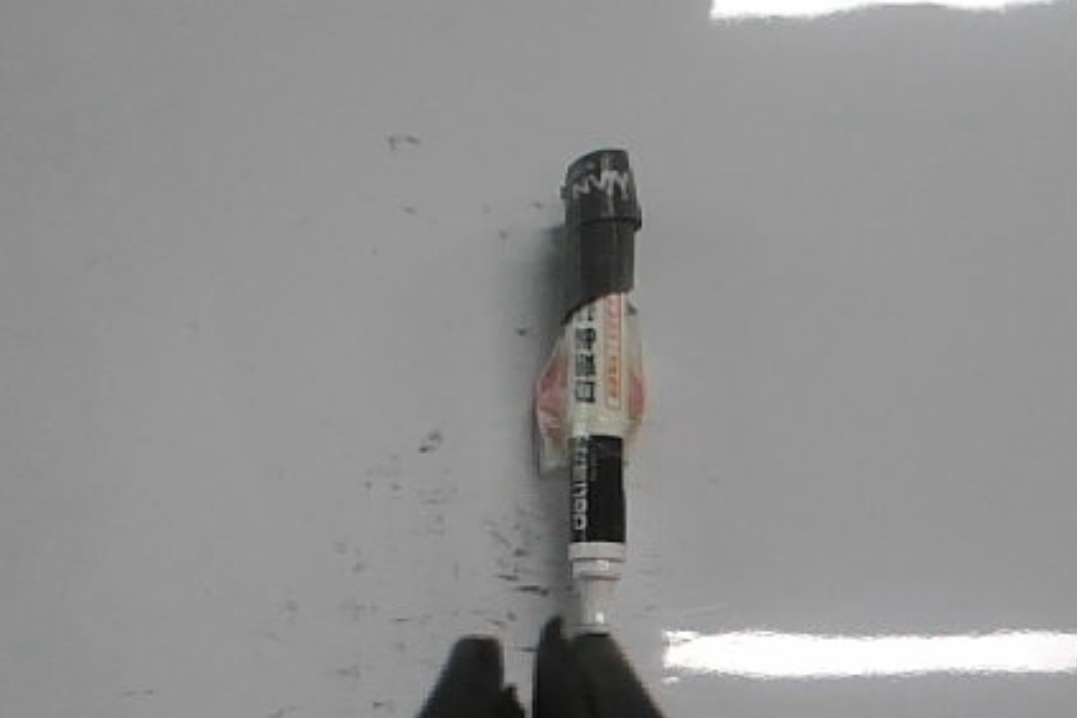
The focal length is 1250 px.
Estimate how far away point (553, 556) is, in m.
0.343
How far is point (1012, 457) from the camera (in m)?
0.345
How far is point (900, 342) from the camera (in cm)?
35.3
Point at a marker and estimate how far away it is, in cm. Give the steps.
Position in the image: (594, 373)
Edges: (541, 390), (642, 390)
Size in the image = 642 - 541 = 101 px
Real size ≈ 2.8 cm
Distance from the camera = focal length × real size / size in the image = 1250 × 2.8 / 101 = 34.7 cm
